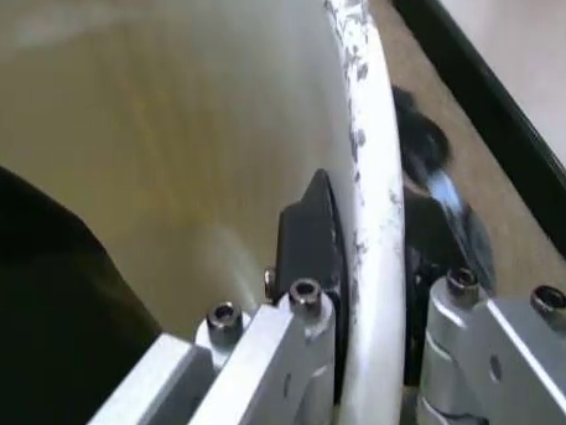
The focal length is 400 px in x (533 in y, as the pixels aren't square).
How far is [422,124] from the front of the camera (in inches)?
15.47

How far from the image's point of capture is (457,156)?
1.252 ft

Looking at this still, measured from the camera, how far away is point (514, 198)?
36.6 cm

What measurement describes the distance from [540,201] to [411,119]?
0.427 ft

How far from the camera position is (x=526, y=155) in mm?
352

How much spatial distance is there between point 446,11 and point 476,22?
0.038m

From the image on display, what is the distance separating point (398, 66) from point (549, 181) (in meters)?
0.171

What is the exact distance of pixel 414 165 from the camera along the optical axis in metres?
0.381

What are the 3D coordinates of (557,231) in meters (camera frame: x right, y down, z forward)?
(0.247, 0.013, 0.344)

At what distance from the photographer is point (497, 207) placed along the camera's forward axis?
362 millimetres

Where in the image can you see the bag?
[3,314]

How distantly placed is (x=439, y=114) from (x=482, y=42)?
0.065m

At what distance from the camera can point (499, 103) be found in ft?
1.192

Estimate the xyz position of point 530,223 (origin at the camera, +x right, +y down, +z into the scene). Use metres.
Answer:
(0.230, 0.008, 0.357)

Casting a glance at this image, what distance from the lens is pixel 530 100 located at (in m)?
0.338
